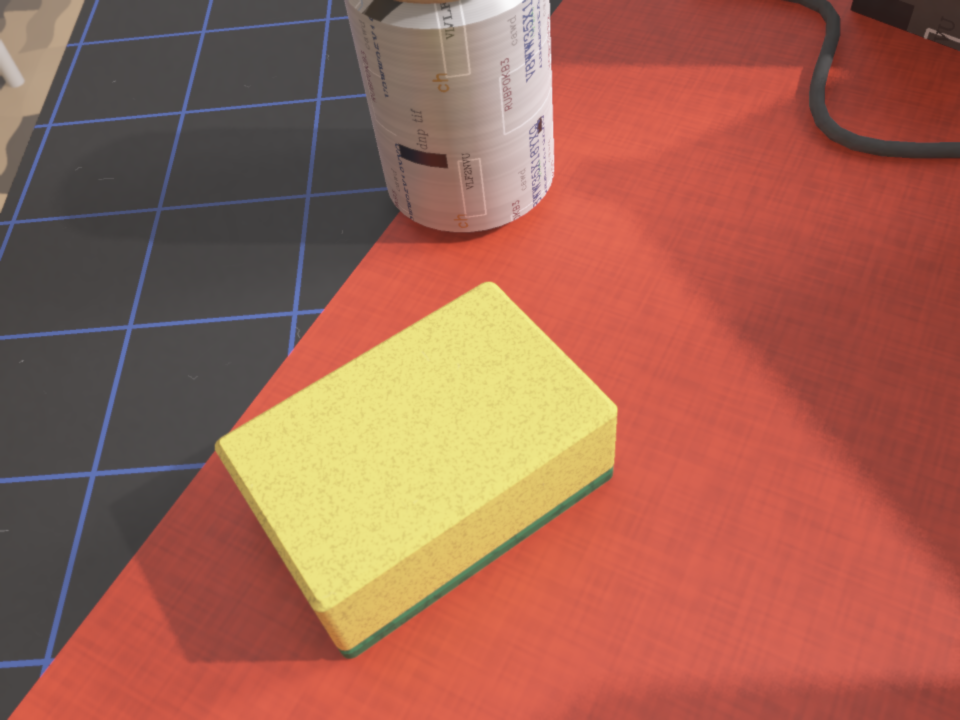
i need the depth for the sponge seen at 422,462
Report lengths in cm. approx. 23.5 centimeters
is the surface at 476,138 nearer to camera compared to the surface at 323,132
Write 1 for yes and 0 for no. 1
From the surface at 275,670, how far is the sponge seen at 422,462 (cm)? approx. 7.0 centimeters
